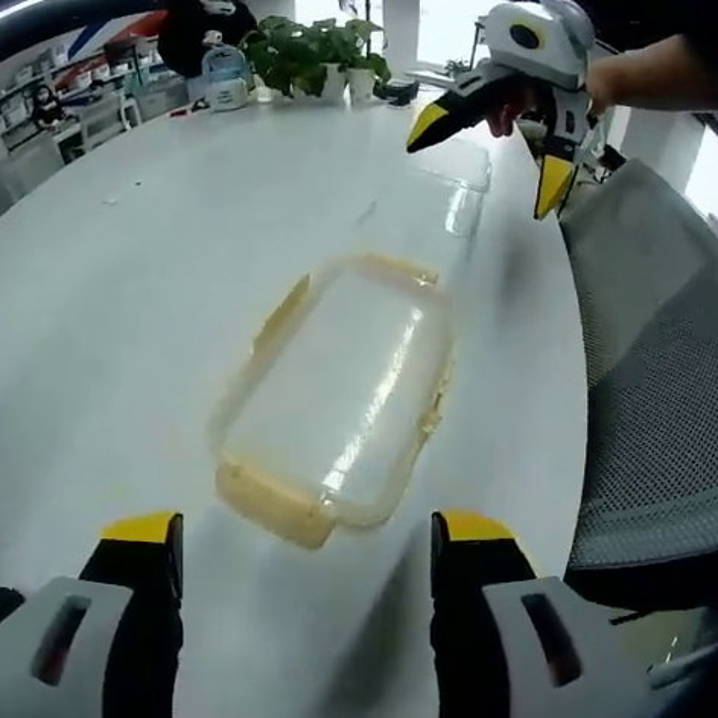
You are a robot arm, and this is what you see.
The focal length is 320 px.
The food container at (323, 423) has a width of 11.3 cm.
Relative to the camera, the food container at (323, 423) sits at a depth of 16.9 cm.
